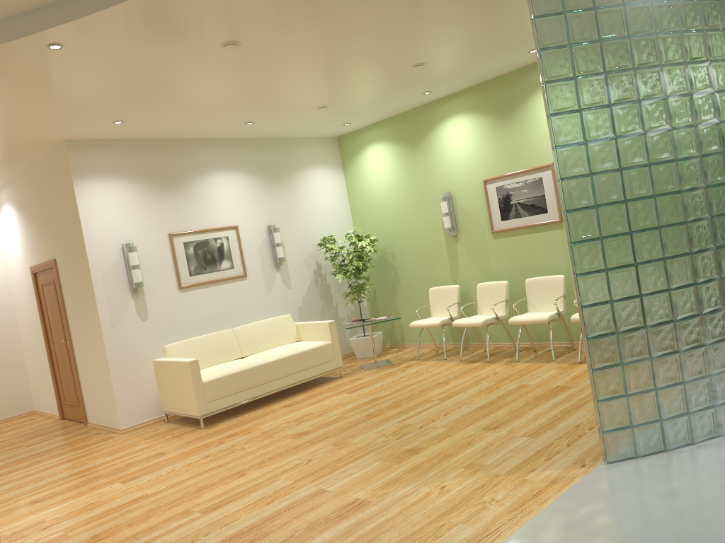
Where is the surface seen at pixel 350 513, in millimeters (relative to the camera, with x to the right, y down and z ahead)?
(-72, 1494, 3869)

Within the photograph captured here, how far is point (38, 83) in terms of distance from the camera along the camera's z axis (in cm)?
502

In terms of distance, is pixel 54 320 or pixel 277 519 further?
pixel 54 320

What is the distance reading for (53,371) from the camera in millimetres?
8492

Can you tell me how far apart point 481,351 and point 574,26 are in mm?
4971

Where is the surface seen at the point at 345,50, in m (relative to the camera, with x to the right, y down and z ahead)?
(-0.15, -1.97, 5.58)

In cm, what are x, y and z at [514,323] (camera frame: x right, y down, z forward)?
(172, 59, 709)

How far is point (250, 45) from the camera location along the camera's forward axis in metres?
5.03

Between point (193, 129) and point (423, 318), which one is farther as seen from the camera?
point (423, 318)

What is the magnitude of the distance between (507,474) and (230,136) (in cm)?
592

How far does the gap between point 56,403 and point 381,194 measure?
17.8 ft

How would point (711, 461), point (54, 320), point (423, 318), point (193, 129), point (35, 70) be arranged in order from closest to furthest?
point (711, 461), point (35, 70), point (193, 129), point (54, 320), point (423, 318)

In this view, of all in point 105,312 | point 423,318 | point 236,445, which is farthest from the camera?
point 423,318

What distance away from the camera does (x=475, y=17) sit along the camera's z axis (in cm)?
531

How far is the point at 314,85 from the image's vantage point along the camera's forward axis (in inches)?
258

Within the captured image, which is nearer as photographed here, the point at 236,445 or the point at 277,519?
the point at 277,519

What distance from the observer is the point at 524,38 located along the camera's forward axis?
620 centimetres

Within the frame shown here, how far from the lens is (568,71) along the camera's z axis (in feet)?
12.6

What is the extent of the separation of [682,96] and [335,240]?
6117 millimetres

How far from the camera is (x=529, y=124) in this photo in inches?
292

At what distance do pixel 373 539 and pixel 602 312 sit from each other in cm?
193

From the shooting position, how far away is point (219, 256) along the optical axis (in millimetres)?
8147

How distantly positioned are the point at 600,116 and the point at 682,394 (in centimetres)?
183
